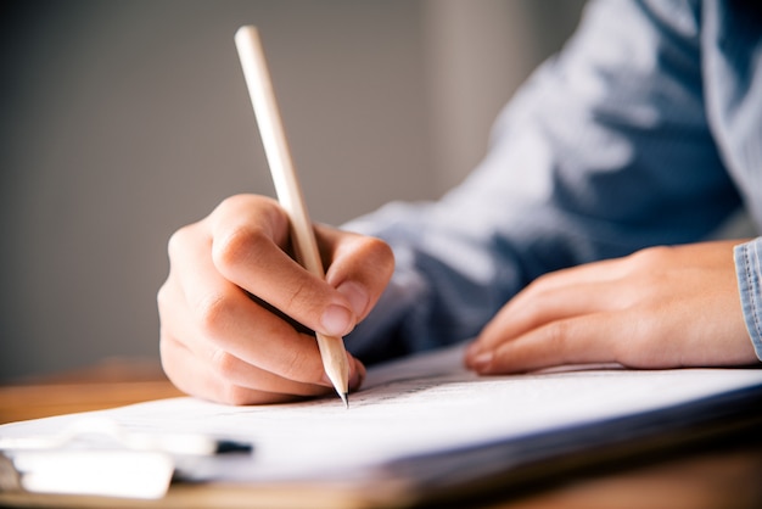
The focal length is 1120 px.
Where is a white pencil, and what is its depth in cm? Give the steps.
Position in the image: (290, 190)
Opposite edges: (242, 29), (348, 402)
Size in pixels = √((348 − 242)² + (402 − 29)²) = 388 px
Real size ≈ 15.5 cm
Distance from the camera = focal length × real size / size in pixels = 1120 × 15.5 / 388 = 44.7 cm
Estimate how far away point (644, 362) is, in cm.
44.1
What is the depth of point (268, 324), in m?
0.427
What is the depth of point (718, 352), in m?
0.429
